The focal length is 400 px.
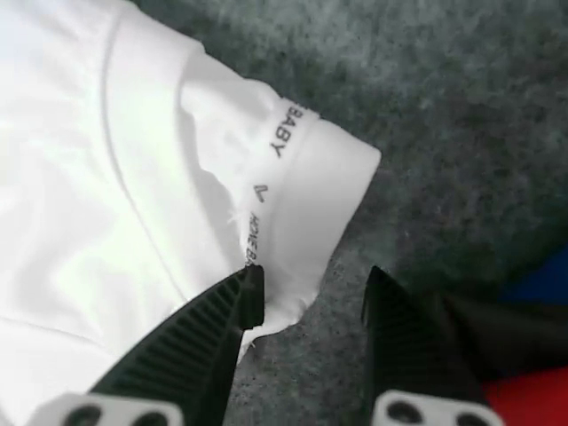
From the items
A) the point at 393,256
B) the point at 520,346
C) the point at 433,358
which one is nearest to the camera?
the point at 433,358

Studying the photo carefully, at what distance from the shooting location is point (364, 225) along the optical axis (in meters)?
0.138

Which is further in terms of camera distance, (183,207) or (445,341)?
(183,207)

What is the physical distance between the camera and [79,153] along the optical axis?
133 millimetres

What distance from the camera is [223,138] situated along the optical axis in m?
0.125

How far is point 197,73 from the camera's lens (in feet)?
0.395

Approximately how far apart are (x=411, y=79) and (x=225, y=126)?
0.056m

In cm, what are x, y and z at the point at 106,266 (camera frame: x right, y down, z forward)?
(-6.3, 2.1, 14.6)

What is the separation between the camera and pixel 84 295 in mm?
149

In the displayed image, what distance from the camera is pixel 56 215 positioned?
0.462ft

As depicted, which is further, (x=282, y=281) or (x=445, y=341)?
(x=282, y=281)

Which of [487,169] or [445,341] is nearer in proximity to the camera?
[445,341]

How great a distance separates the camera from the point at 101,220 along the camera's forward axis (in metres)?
0.141

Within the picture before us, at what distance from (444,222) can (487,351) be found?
0.138ft

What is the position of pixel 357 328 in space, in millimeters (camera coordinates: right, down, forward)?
(30, 47, 158)

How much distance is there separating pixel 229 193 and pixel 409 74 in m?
0.066

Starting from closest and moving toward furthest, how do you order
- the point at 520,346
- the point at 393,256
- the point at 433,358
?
the point at 433,358 → the point at 520,346 → the point at 393,256

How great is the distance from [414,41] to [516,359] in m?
0.095

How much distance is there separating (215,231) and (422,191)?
0.070 meters

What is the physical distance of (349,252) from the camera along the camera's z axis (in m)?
0.143

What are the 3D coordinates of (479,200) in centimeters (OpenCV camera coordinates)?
(6.6, -0.3, 13.4)

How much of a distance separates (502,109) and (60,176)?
143mm

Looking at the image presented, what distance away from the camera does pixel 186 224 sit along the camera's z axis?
13.5cm
